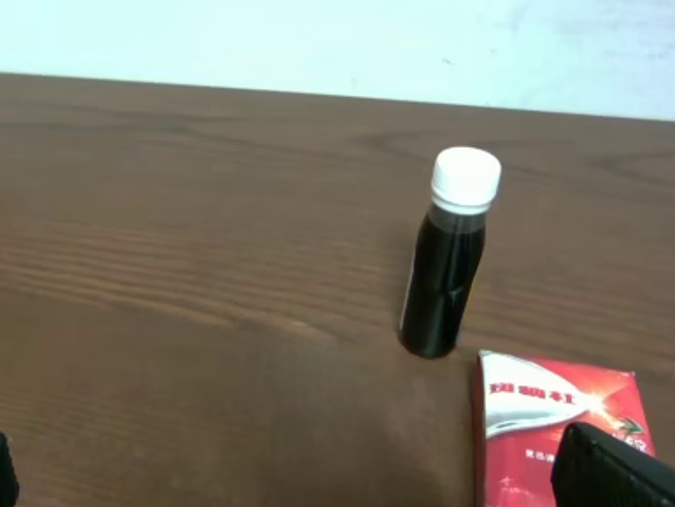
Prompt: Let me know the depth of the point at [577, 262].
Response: 40.2 centimetres

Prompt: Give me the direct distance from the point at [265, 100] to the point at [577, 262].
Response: 34.1 centimetres

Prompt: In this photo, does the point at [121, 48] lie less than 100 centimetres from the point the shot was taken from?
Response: Yep

